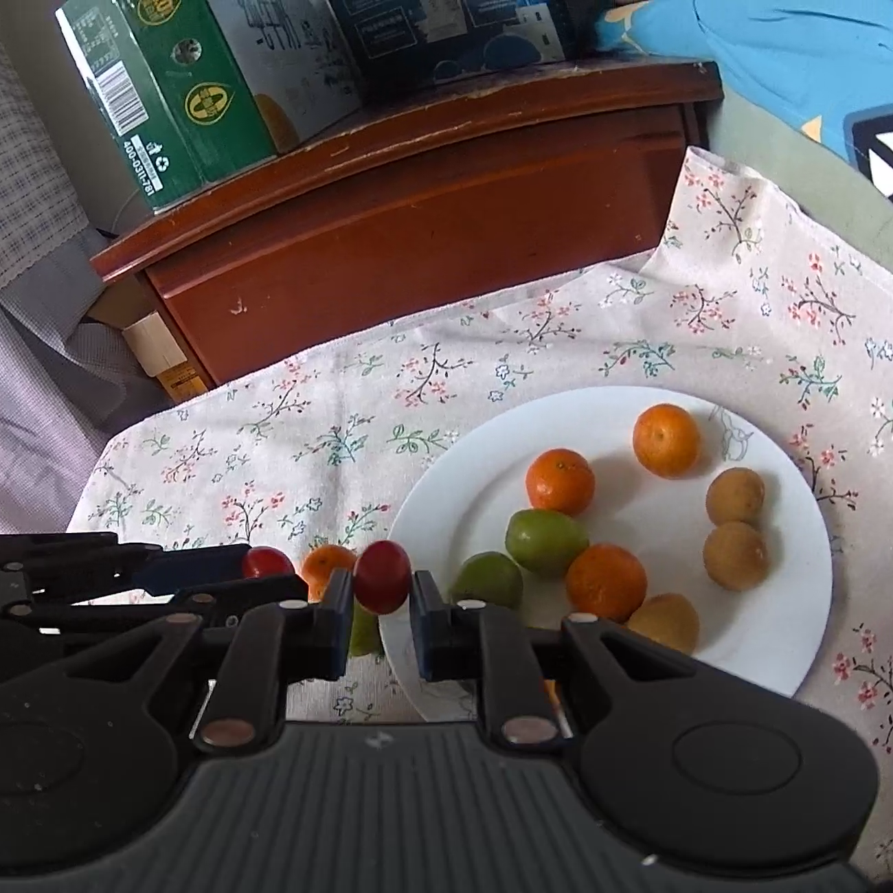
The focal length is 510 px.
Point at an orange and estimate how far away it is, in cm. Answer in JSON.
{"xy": [608, 581], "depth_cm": 17.1}
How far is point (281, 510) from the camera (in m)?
0.310
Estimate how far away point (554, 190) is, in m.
0.311
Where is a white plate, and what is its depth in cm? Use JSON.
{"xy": [764, 634], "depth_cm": 14.6}
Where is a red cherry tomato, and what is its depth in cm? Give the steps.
Pixel: (382, 569)
Edges: (381, 540), (381, 614)
Size in pixels = 614 - 540 = 74 px
True size ≈ 2.0 cm
Distance from the camera = focal length · true size / size in pixels = 510 · 2.0 / 74 = 13.8 cm
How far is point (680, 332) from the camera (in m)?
0.289
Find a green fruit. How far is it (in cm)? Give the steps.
Pixel: (547, 540)
Edges: (530, 570), (559, 512)
Size in pixels = √((559 - 530)² + (570 - 512)²) = 65 px
True size ≈ 2.7 cm
Distance from the camera = focal length · true size / size in pixels = 510 · 2.7 / 65 = 21.2 cm
